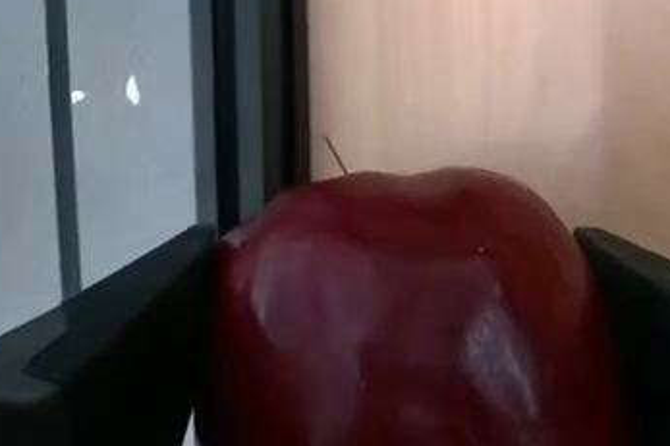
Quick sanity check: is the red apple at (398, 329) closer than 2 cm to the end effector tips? no
